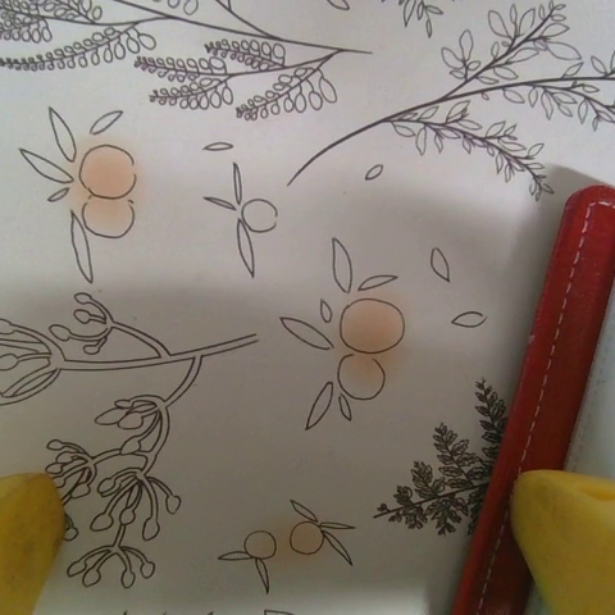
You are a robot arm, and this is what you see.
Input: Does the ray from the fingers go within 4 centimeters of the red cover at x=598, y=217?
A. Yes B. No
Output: B
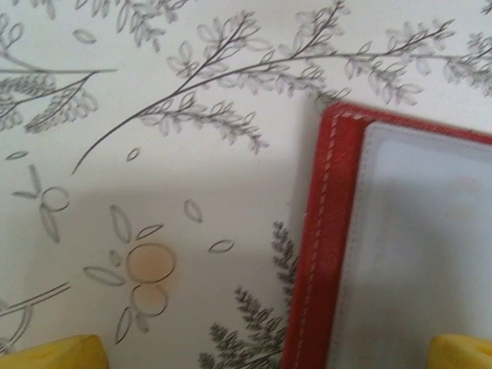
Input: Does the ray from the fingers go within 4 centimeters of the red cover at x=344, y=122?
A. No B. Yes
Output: A
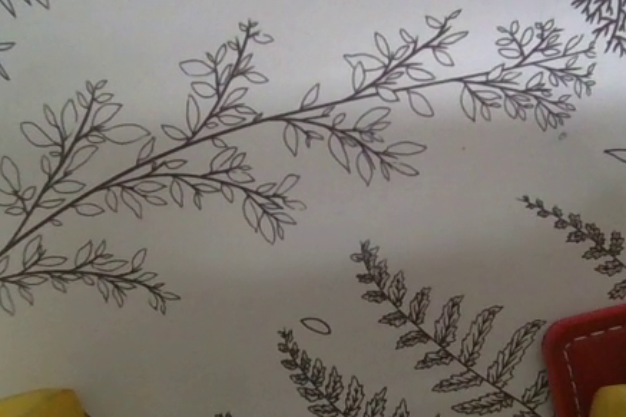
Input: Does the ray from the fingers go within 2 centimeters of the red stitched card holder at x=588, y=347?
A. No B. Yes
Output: A
